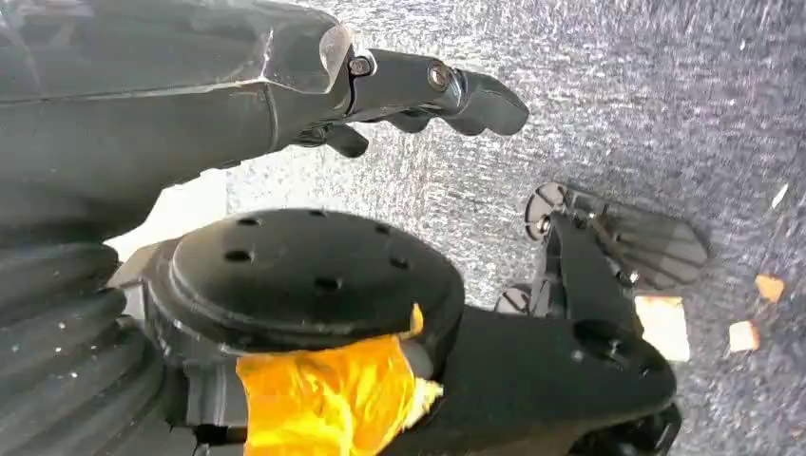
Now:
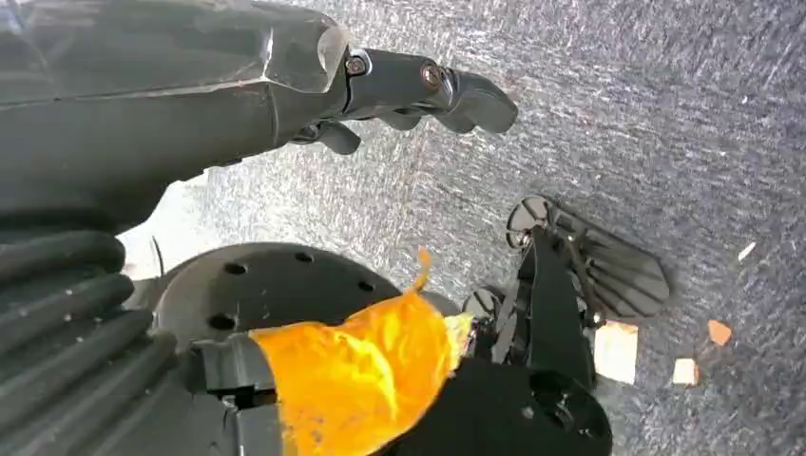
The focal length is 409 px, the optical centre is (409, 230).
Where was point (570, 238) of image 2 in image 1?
[592, 216]
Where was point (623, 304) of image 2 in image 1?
[660, 275]
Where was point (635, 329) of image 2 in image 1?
[678, 300]
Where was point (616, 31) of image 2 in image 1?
[598, 8]
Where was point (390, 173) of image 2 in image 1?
[400, 190]
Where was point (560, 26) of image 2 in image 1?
[542, 15]
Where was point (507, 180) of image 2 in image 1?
[517, 174]
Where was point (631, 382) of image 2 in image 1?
[686, 359]
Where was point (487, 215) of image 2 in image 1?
[503, 213]
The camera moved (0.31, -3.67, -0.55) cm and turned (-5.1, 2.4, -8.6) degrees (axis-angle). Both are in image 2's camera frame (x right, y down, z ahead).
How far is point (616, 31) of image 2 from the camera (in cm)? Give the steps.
Match in image 1: (598, 8)
Lens distortion: small
Without the rotation = (598, 8) rotated by (5.1, -2.4, 8.6) degrees = (621, -5)
Shift in y = -5 - 31 = -36 px
Pixels from centre = -5 - 230 = -235 px
Depth = (focal length * move down - pixels from centre * move ahead) / shift = (409 * (-3.67) - (-235) * (-0.55)) / (-36) = (-1501.03 - 129.25) / (-36) = -1630.28 / (-36) = 45.3 cm
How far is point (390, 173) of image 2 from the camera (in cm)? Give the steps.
Match in image 1: (400, 190)
Lens distortion: small
Without the rotation = (400, 190) rotated by (5.1, -2.4, 8.6) degrees = (392, 151)
Shift in y = 151 - 173 = -22 px
Pixels from centre = 151 - 230 = -79 px
Depth = (focal length * move down - pixels from centre * move ahead) / shift = (409 * (-3.67) - (-79) * (-0.55)) / (-22) = (-1501.03 - 43.45) / (-22) = -1544.48 / (-22) = 70.2 cm
